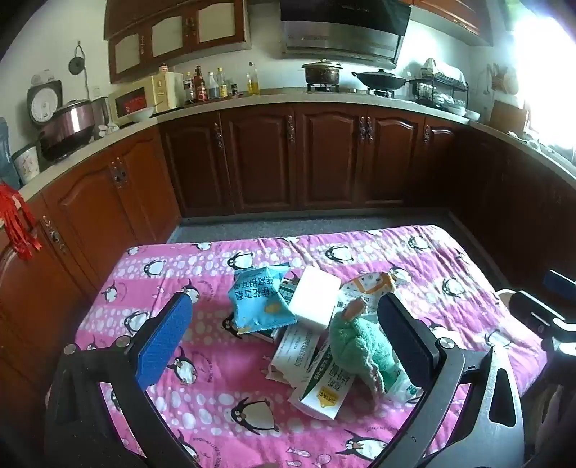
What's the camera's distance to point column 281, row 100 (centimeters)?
100.1 centimeters.

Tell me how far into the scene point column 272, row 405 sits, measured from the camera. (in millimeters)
215 millimeters.

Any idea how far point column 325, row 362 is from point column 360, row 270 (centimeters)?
21.2 centimeters.

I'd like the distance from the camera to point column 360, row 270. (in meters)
0.392 meters.

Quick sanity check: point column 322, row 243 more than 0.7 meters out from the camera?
No.

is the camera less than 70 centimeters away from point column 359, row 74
No.

